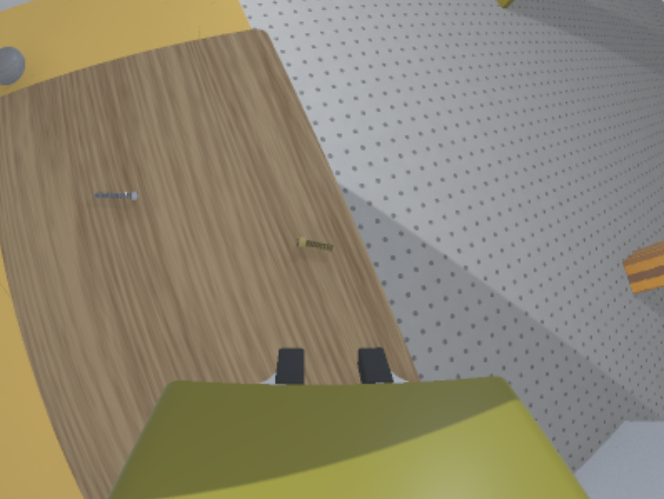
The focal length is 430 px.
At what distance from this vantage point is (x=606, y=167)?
1.528 meters

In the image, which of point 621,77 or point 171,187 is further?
point 621,77

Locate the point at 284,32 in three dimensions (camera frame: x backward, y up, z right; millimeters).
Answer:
(-1181, 657, -137)

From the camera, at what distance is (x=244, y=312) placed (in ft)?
1.152

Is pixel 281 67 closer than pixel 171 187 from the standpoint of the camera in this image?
No

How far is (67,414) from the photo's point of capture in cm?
28.3

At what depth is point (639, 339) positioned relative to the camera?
53.82 inches

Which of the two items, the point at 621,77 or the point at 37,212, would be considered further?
the point at 621,77

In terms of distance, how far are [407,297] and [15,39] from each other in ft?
3.242

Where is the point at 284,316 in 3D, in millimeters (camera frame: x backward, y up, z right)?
(-361, -57, -40)

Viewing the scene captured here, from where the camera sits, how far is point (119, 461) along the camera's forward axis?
28.8 cm

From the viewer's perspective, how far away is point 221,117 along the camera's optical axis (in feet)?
1.270

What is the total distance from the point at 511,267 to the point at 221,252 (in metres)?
1.075

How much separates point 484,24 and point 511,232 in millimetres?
892

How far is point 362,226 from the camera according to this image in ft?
3.600

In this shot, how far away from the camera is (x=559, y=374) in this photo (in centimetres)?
119.4

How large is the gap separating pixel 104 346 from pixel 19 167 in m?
0.184
